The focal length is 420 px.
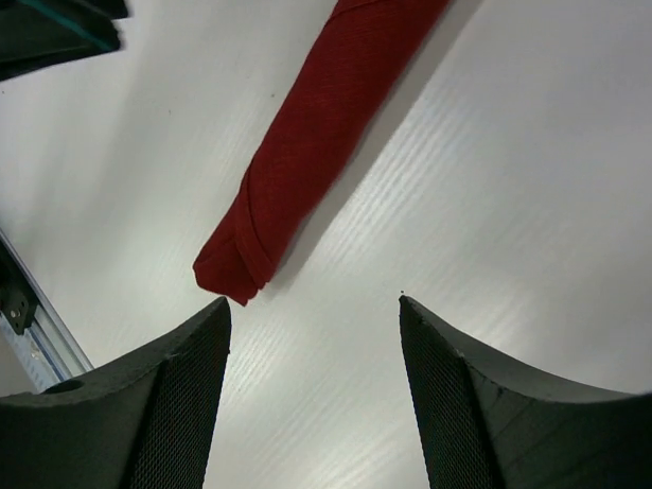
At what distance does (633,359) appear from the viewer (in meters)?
0.19

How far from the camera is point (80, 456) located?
0.06 metres

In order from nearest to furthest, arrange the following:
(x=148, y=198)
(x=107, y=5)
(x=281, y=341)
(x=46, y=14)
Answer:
(x=46, y=14)
(x=107, y=5)
(x=281, y=341)
(x=148, y=198)

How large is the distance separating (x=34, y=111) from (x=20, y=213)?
12.4 centimetres

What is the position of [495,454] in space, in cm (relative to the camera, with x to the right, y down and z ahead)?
(2.9, 3.5, 7.0)

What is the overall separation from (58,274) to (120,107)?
214mm

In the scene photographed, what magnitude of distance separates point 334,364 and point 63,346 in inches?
14.07

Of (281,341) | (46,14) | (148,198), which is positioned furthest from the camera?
(148,198)

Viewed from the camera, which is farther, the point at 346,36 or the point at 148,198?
the point at 148,198

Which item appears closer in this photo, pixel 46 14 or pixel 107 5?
pixel 46 14

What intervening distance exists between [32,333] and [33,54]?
442 millimetres

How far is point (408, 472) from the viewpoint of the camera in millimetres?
258

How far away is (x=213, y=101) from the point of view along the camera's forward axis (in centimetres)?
28.4

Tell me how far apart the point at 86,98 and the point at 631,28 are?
1.264 ft

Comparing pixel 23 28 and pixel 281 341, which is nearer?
pixel 23 28

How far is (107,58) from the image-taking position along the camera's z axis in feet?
1.09

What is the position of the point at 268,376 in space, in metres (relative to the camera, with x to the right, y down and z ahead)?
(-0.043, 0.098, 0.306)

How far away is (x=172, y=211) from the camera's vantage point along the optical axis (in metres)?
0.33

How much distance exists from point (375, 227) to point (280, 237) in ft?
0.19

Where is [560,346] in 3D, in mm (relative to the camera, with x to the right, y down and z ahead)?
(113, 49, 201)

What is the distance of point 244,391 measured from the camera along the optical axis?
0.32 metres

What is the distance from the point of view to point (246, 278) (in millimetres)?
263

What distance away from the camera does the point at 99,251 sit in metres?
0.39
